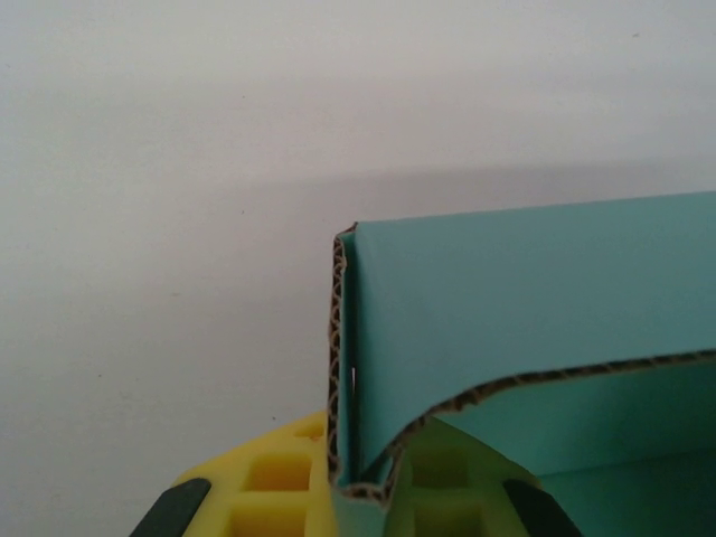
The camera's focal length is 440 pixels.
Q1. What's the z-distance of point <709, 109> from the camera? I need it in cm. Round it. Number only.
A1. 22

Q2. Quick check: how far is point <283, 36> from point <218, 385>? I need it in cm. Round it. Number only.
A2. 16

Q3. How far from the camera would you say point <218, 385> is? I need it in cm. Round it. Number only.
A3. 14

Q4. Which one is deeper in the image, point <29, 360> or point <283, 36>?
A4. point <283, 36>

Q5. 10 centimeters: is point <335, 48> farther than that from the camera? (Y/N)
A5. Y

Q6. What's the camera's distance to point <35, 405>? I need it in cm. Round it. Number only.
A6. 14

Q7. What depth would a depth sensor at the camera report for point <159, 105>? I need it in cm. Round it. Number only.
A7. 19

